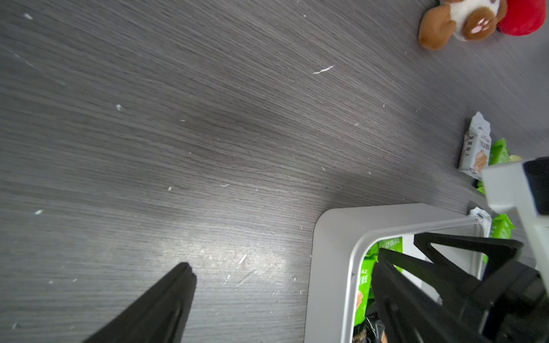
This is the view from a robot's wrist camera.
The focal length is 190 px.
nearest to tool tip (the green cookie packet at pixel (364,293) vs the white-wrapped cookie packet at pixel (477,143)) = the green cookie packet
